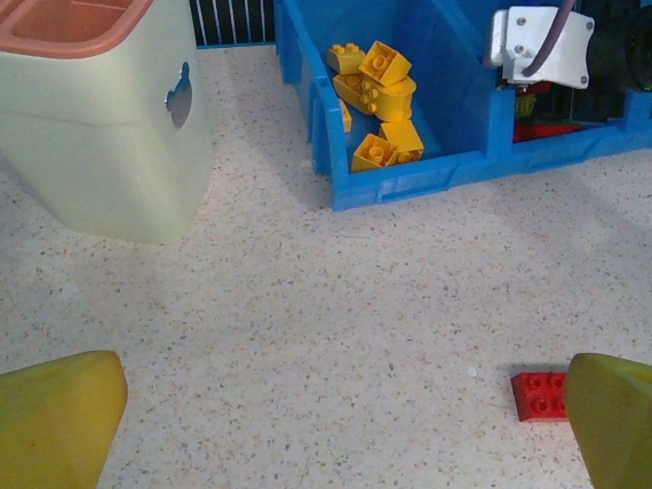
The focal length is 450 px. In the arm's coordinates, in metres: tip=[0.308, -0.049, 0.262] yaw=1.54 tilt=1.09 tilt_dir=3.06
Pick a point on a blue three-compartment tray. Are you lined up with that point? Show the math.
Blue three-compartment tray: at (405, 183)
Going straight down, the gripper lands at: (306, 480)
Offset right in the picture ≈ 0.073 m
Offset up in the picture ≈ 0.222 m
Picture right, in the arm's axes = (cos(yaw), sin(yaw)) = (cos(1.54), sin(1.54)) = (0.031, 1.000)
Picture up, in the arm's axes = (-sin(yaw), cos(yaw)) = (-1.000, 0.031)
Move = offset right * picture right + offset up * picture up = 0.073 * (0.031, 1.000) + 0.222 * (-1.000, 0.031) = (-0.220, 0.080) m
Goal = tip + move = (0.308, -0.049) + (-0.220, 0.080) = (0.088, 0.031) m
Length of the move = sqrt((-0.220)^2 + 0.080^2) = 0.234 m
Lined up (within 0.02 m)? 0.234 >= 0.02, so no
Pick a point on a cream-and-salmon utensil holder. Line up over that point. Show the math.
Cream-and-salmon utensil holder: at (85, 112)
Going straight down, the gripper lands at: (306, 480)
Offset right in the picture ≈ -0.138 m
Offset up in the picture ≈ 0.164 m
Picture right, in the arm's axes = (cos(yaw), sin(yaw)) = (cos(1.54), sin(1.54)) = (0.031, 1.000)
Picture up, in the arm's axes = (-sin(yaw), cos(yaw)) = (-1.000, 0.031)
Move = offset right * picture right + offset up * picture up = -0.138 * (0.031, 1.000) + 0.164 * (-1.000, 0.031) = (-0.168, -0.133) m
Goal = tip + move = (0.308, -0.049) + (-0.168, -0.133) = (0.140, -0.182) m
Length of the move = sqrt((-0.168)^2 + (-0.133)^2) = 0.214 m
Lined up already (within 0.02 m)? 0.214 >= 0.02, so no
